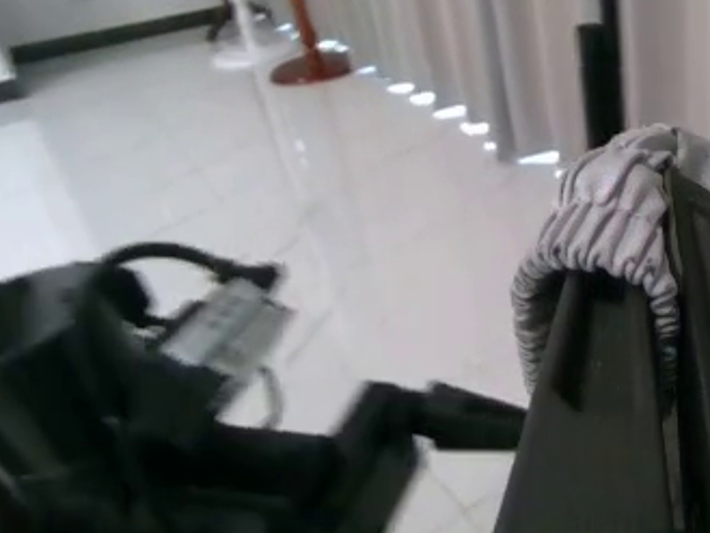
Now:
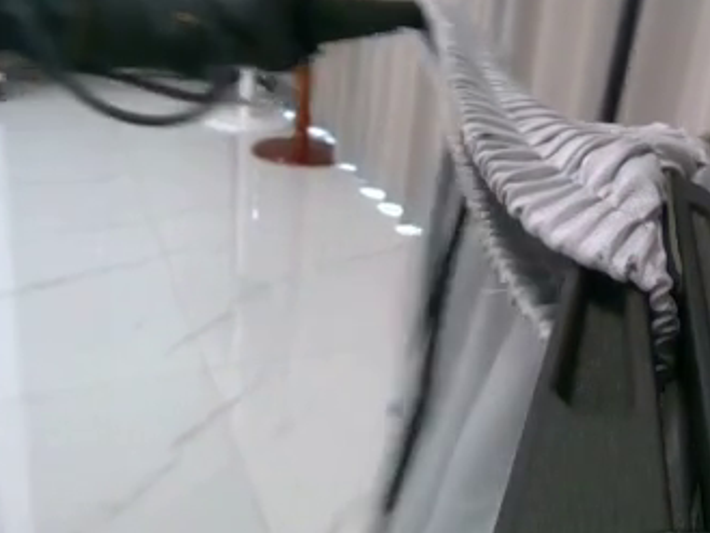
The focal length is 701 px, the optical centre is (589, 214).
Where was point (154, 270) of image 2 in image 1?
[216, 215]
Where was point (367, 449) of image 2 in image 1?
[463, 328]
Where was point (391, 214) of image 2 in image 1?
[425, 103]
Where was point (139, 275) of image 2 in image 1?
[203, 223]
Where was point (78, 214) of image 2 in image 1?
[130, 182]
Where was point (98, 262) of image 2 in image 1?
[162, 221]
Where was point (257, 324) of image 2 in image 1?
[327, 240]
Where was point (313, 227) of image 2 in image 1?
[352, 136]
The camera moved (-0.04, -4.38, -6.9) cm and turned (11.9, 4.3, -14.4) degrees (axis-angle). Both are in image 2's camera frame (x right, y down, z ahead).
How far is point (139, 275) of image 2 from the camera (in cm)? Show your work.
Match in image 1: (203, 223)
Lens distortion: too large to triangulate
Depth by eye ≈ 191.1 cm
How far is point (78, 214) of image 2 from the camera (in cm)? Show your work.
Match in image 1: (130, 182)
Lens distortion: too large to triangulate
Depth by eye ≈ 217.9 cm
